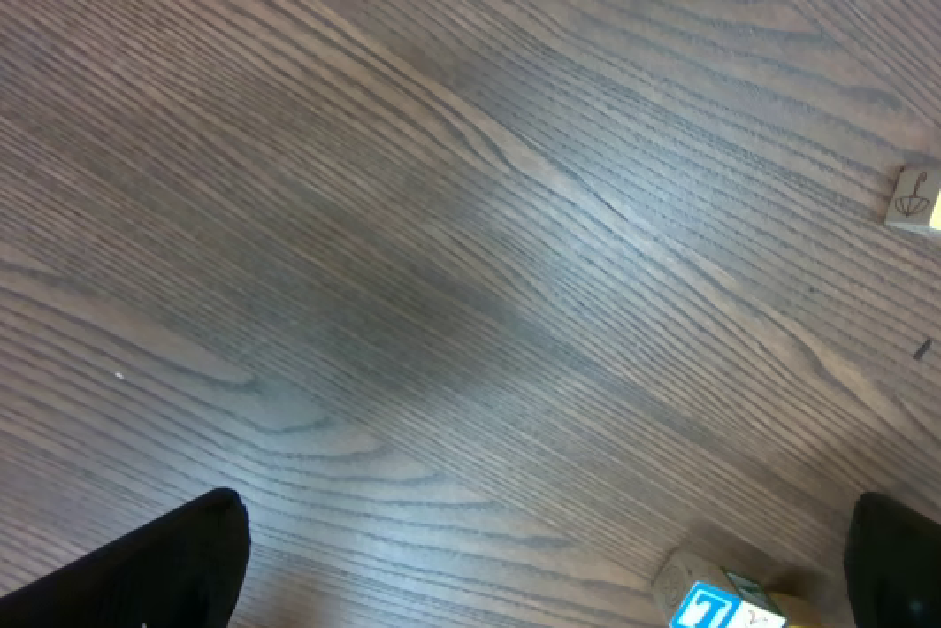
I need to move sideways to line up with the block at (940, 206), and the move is 188 mm to the right.
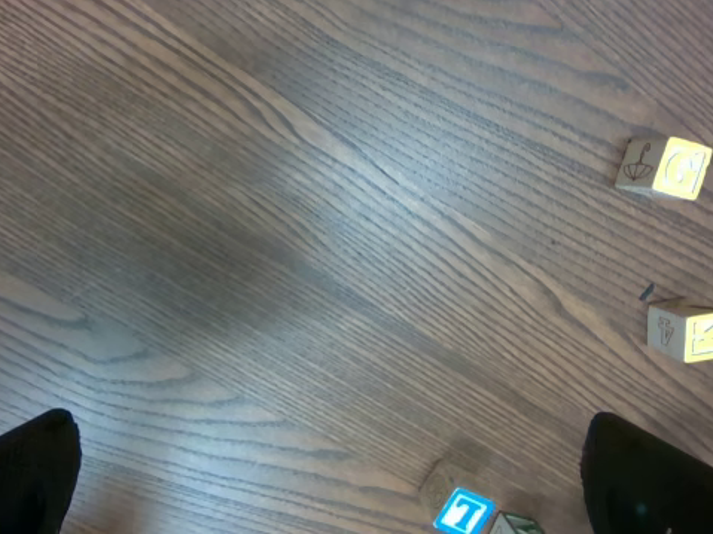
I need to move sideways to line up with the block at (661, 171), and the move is 188 mm to the right.
